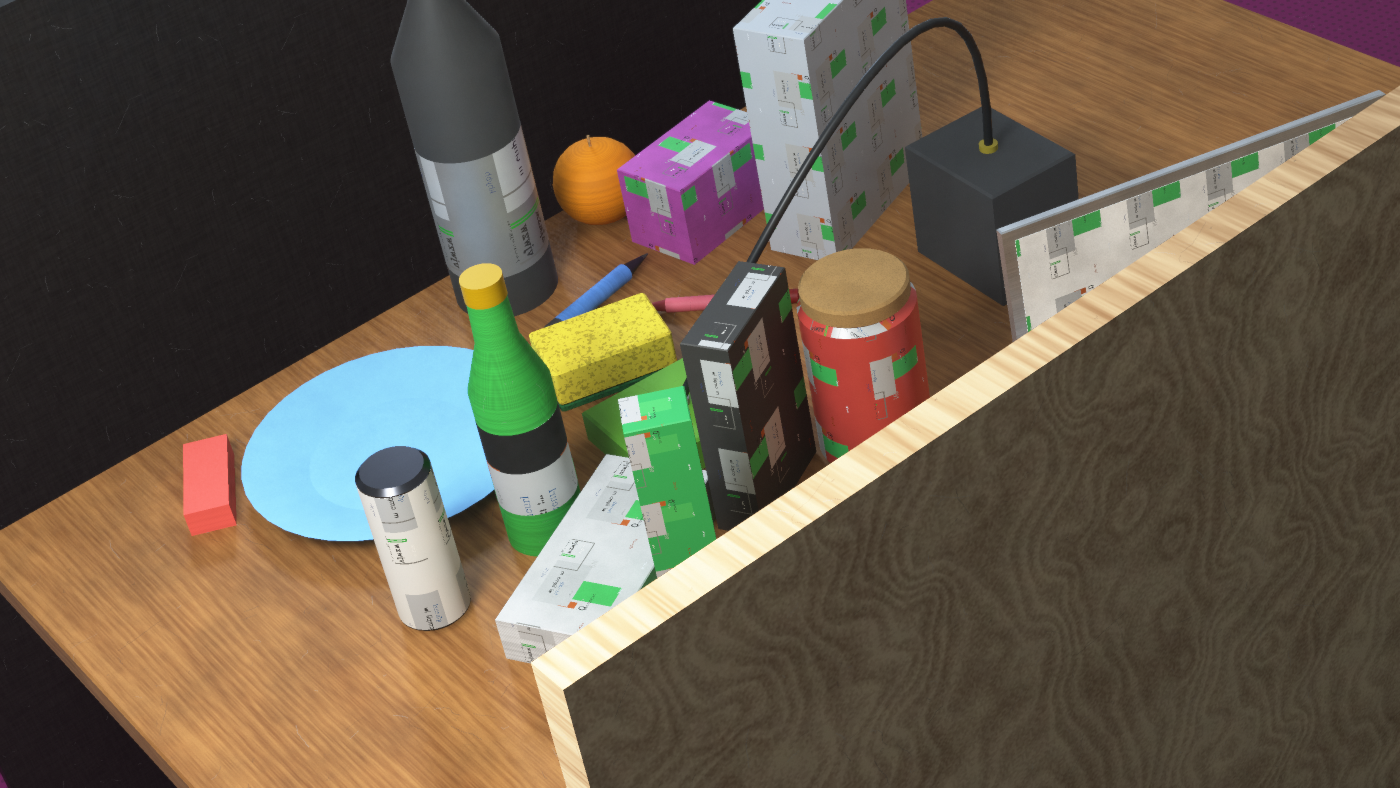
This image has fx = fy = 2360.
Is the distance from the camera to the surface at <593, 149> smaller than the distance from the camera to the jar located at <860, 345>? Yes or no?
no
Judging from the image, how far is the sponge located at <604, 350> from the jar located at <860, 345>? I need it in metres. Just the number.
0.3
Camera-to-box located at <801, 98> range? I need it in metres. Just the number.
1.9
How far do you reckon the box located at <801, 98> is from the surface at <477, 435>? I need it in metres. Just the number.
0.4
What's the camera depth reading for the surface at <386, 417>? I need it in metres. Just the number.
1.9
Need to know the nearer one: the surface at <1233, 189> or the surface at <716, 206>.
surface at <1233, 189>
